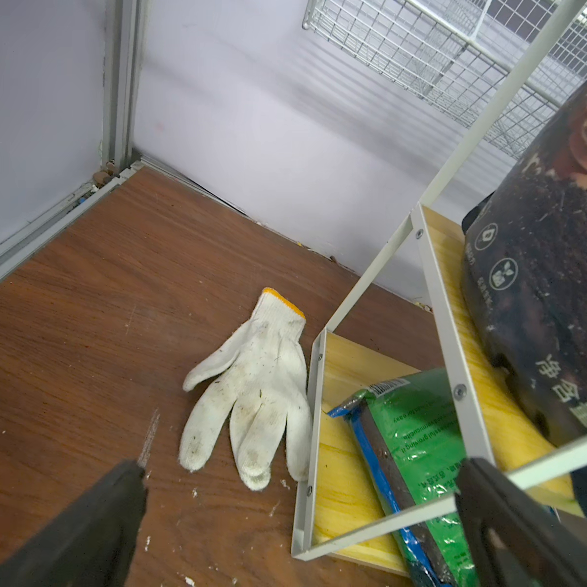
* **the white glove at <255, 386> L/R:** Left.
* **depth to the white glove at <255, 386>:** 0.319 metres.
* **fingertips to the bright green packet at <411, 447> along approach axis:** 0.114 metres.
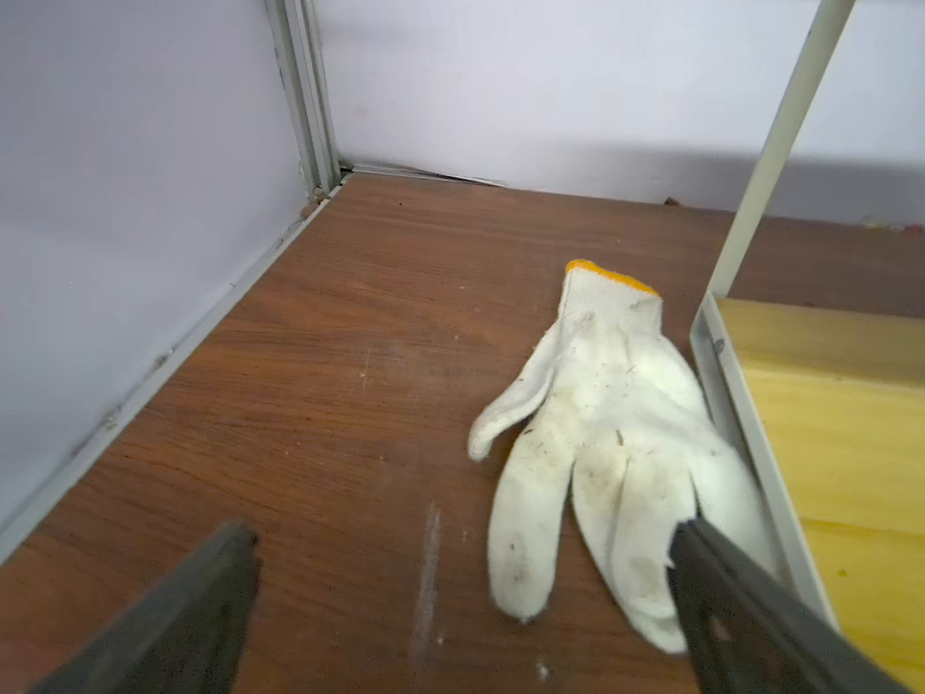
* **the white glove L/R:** Right.
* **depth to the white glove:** 0.211 metres.
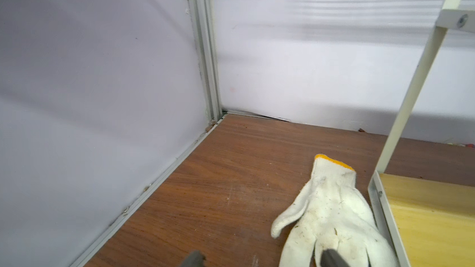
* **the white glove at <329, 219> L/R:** Right.
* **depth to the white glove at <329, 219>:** 0.224 metres.
